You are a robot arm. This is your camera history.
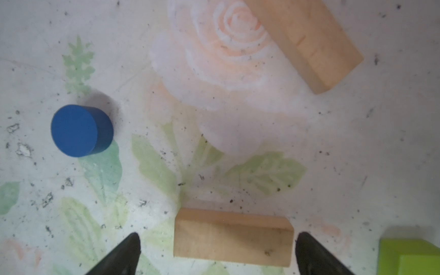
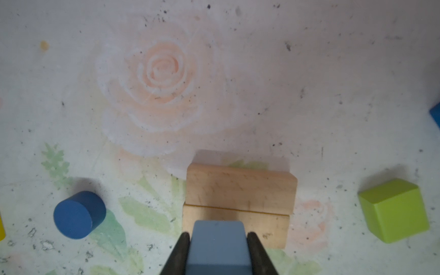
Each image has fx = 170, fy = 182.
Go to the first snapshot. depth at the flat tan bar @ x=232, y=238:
11 cm
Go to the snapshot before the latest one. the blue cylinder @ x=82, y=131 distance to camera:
10 cm
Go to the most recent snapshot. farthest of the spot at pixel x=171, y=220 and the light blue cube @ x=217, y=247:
the spot at pixel x=171, y=220
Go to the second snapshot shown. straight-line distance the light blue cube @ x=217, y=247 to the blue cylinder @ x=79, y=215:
11 cm
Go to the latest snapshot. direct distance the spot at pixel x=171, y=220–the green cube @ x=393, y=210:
16 cm
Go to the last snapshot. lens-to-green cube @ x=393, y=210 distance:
11 cm
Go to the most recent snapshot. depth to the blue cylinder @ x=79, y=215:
12 cm
